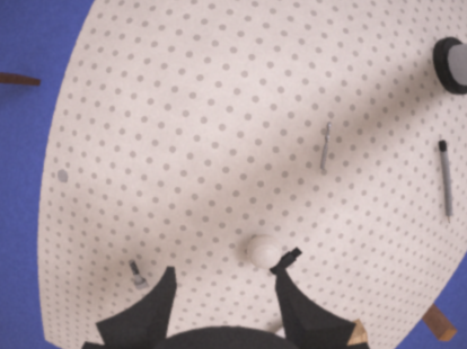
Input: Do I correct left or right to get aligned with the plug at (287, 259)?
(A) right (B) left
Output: A
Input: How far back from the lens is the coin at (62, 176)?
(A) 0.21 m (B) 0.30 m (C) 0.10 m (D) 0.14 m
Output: B
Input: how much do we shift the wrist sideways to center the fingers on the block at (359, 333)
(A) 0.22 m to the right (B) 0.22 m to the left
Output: A
